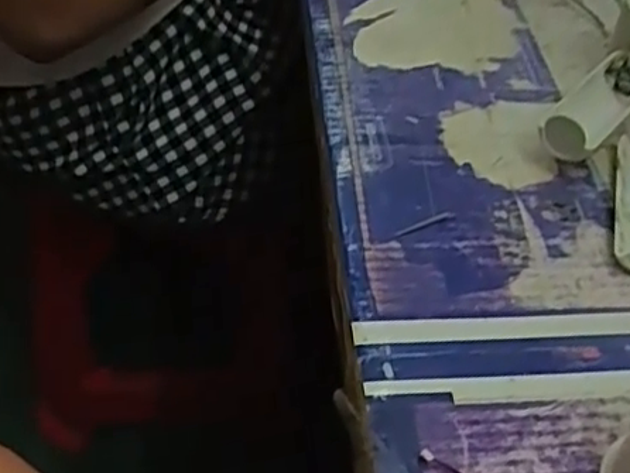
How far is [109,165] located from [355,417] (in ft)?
1.32

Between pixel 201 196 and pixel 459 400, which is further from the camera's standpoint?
pixel 201 196

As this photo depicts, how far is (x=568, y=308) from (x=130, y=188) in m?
0.41

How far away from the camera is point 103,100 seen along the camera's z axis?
0.63 m

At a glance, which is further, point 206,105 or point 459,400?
point 206,105

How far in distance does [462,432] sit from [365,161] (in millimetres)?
165

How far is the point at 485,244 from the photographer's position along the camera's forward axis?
40.4 cm

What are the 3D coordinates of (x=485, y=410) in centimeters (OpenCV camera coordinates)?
(7.2, 7.3, 34.3)

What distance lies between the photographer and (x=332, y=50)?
51.0cm

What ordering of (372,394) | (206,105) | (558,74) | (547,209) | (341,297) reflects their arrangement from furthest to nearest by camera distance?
(206,105) > (558,74) > (547,209) > (341,297) > (372,394)

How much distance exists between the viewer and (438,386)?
34.9 centimetres

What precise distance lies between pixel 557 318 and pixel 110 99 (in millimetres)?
394

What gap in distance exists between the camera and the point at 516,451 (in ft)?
1.08

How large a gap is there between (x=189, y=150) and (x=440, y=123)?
26.2 centimetres

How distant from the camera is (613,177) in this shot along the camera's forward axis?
0.44m

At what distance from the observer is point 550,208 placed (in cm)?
42.7

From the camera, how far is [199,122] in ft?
2.19

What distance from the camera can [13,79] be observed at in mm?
641

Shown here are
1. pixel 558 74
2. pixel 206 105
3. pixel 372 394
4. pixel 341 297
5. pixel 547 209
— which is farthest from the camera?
pixel 206 105

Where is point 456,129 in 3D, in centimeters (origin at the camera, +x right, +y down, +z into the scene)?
(8.1, -6.1, 46.6)

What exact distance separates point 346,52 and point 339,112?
0.192ft

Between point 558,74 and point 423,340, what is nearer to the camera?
point 423,340

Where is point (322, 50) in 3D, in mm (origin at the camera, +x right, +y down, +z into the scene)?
(5, -115, 507)
